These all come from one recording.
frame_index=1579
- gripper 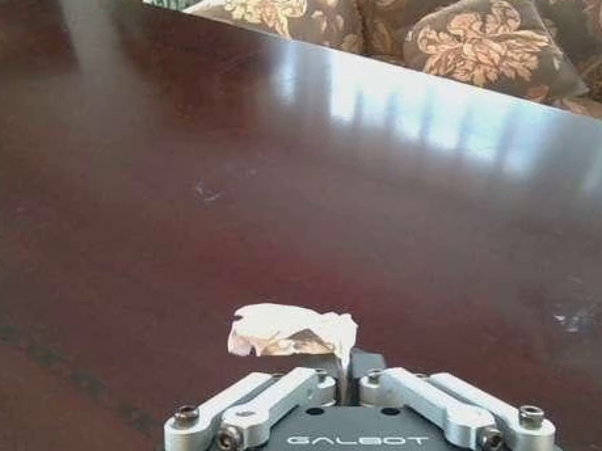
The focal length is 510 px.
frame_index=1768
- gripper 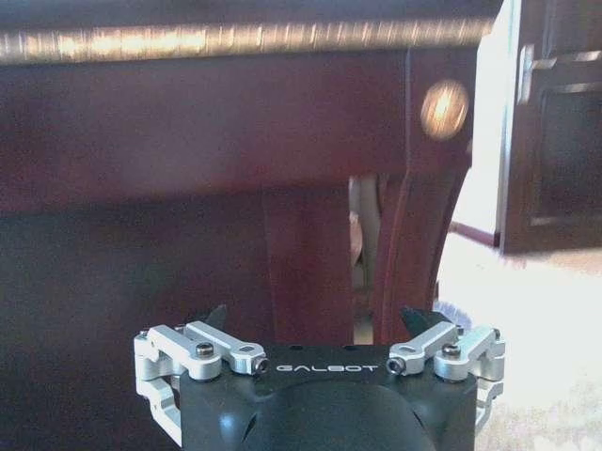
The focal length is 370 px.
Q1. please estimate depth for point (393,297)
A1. 438 millimeters

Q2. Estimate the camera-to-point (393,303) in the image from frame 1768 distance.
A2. 441 millimeters

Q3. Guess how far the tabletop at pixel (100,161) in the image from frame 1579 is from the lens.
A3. 351 millimeters

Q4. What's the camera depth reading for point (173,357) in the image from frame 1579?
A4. 234 millimeters

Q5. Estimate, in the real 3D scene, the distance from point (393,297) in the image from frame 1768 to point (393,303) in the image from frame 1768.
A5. 9 millimeters

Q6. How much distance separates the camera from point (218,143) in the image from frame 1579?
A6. 368 millimeters

